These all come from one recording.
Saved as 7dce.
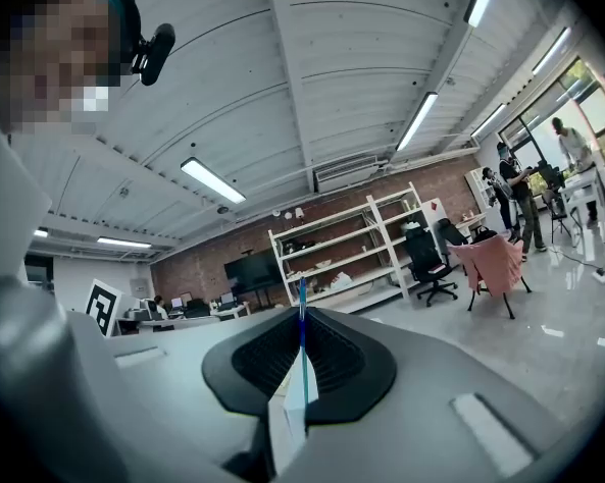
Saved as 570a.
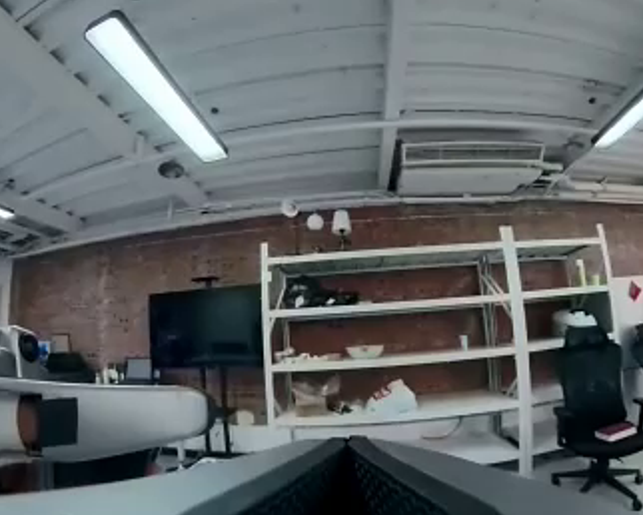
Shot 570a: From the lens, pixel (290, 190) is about 367 centimeters away.
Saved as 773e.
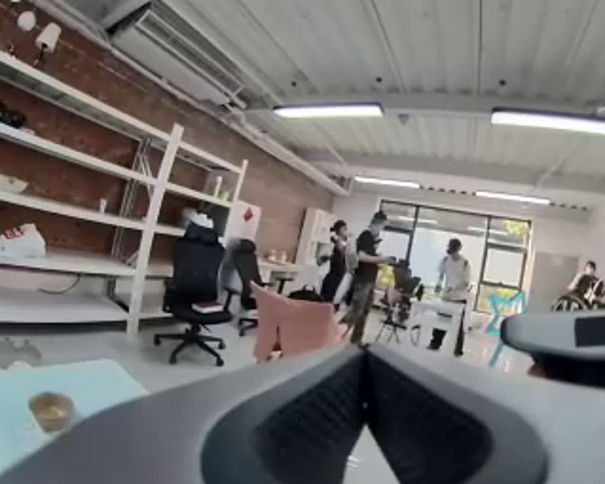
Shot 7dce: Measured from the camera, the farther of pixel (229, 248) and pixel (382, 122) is pixel (229, 248).
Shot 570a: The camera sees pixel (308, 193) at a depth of 365 centimeters.
